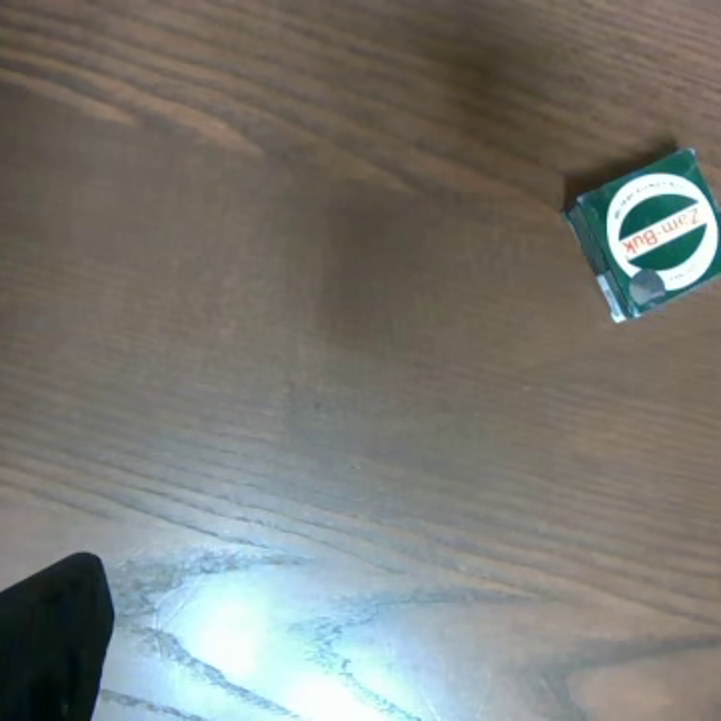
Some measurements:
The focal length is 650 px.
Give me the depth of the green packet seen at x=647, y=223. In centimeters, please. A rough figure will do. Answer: Estimated at 31 cm.
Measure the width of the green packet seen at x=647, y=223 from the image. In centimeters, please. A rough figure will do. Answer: About 6 cm across.
